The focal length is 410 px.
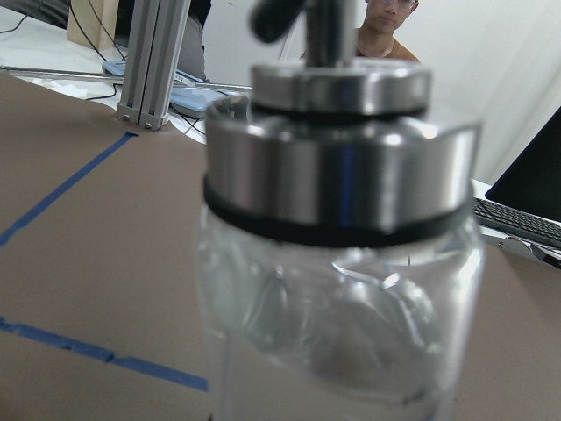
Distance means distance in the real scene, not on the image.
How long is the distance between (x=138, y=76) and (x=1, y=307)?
1.203ft

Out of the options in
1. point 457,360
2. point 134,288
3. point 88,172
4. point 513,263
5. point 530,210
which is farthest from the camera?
point 530,210

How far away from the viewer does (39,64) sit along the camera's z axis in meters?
0.923

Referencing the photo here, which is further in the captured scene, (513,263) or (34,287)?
(513,263)

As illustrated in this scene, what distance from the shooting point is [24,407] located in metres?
0.240

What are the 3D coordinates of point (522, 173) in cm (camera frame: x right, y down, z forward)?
(43.4, -6.5, 72.8)

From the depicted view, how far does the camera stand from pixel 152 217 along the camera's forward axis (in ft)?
1.429

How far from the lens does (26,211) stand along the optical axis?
37.9 centimetres

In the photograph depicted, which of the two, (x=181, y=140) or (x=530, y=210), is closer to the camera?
(x=181, y=140)

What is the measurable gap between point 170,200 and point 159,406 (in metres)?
0.252

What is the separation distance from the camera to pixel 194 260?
15.75 inches

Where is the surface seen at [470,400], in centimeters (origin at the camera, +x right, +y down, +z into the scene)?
(17.1, 17.4, 36.7)

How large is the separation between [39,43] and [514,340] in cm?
121.2

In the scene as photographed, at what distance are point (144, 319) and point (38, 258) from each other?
0.106m

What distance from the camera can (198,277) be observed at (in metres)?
0.376

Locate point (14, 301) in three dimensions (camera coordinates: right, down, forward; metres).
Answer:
(-0.196, 0.068, 0.297)

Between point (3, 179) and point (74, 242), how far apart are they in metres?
0.119

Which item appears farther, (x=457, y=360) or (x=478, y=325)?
(x=478, y=325)

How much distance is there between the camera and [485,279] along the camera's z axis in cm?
56.9

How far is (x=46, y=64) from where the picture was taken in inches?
36.88

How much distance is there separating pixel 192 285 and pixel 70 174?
204mm

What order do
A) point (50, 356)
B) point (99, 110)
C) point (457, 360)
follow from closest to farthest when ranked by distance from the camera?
point (50, 356) < point (457, 360) < point (99, 110)

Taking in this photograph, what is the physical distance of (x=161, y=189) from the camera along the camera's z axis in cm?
48.4
